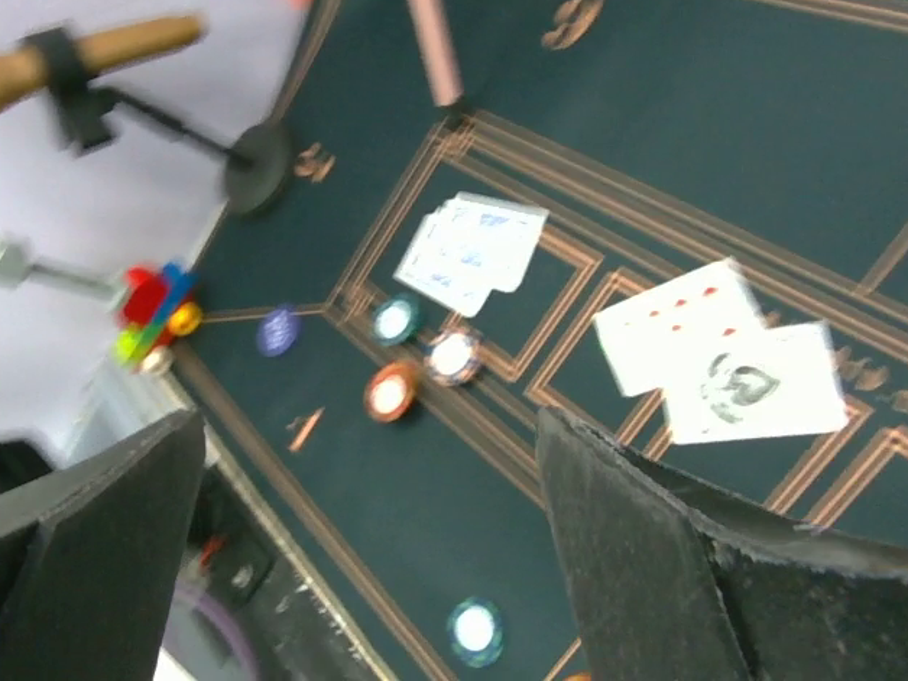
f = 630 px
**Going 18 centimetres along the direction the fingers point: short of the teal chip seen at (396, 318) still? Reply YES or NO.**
YES

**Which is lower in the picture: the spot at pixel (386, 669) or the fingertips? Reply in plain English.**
In the picture, the spot at pixel (386, 669) appears lower than the fingertips.

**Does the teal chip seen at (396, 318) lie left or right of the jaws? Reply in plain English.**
Relative to the gripper, the teal chip seen at (396, 318) is on the right.

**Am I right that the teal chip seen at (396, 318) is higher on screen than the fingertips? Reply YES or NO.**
YES.

